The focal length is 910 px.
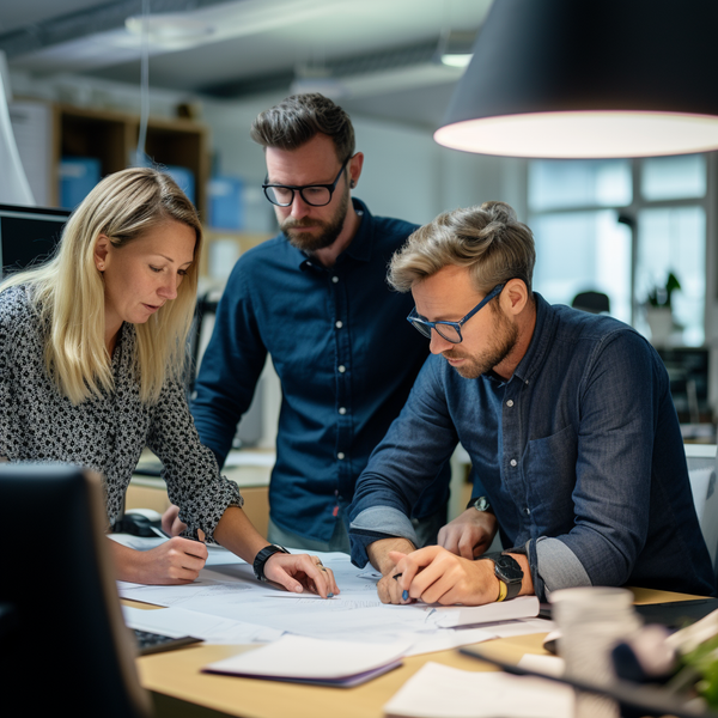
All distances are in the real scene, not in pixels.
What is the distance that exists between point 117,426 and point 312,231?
2.15 feet

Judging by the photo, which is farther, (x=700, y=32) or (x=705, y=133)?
(x=705, y=133)

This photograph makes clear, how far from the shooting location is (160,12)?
18.5ft

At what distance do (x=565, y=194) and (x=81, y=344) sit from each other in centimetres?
817

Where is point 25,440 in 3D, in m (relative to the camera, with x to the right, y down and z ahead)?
(-0.57, 0.14, 1.56)

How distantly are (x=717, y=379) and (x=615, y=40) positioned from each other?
5.00 meters

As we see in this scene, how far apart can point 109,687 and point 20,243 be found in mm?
1413

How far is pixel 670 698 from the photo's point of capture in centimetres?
83

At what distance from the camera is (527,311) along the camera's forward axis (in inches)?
68.6

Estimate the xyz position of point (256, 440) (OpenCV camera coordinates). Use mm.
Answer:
(-391, 313, 3475)

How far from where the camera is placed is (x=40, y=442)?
1.57 m

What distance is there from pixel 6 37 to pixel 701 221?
232 inches

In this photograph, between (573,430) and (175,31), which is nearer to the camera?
(573,430)

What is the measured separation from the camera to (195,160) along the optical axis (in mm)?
6949

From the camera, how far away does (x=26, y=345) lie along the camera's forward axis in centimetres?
155

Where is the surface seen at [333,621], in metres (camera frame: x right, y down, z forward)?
(-0.04, 0.39, 1.35)

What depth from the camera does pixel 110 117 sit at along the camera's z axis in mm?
6488

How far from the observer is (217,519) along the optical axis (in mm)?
1768

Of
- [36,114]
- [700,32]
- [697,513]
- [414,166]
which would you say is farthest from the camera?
[414,166]

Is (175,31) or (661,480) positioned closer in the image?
(661,480)

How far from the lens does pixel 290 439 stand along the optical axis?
2.22 m

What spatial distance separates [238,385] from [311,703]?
131cm

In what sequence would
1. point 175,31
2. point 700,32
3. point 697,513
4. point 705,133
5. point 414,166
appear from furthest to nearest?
point 414,166 > point 175,31 > point 697,513 > point 705,133 > point 700,32
